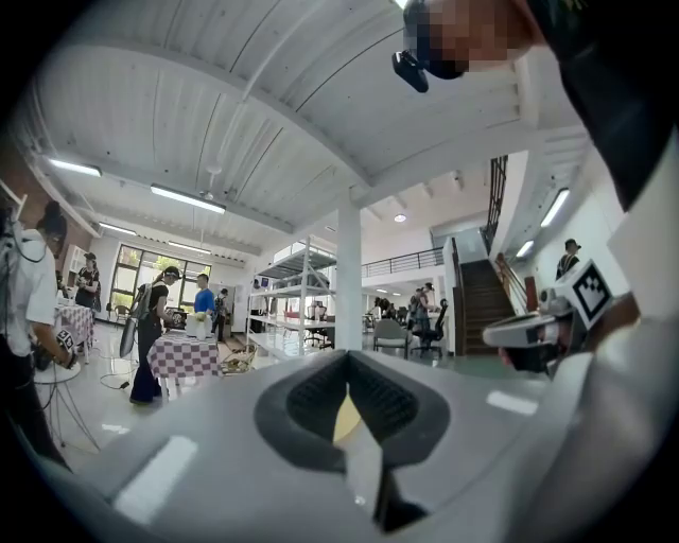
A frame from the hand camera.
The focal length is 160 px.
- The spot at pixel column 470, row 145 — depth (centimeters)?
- 114.4 cm, roughly.
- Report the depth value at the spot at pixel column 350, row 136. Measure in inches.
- I'd say 54.7 in.
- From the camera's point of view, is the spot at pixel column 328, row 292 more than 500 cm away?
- No.
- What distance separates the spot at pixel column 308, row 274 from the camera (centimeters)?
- Roughly 193.1 cm from the viewpoint.
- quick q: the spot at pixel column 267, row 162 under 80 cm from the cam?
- No.
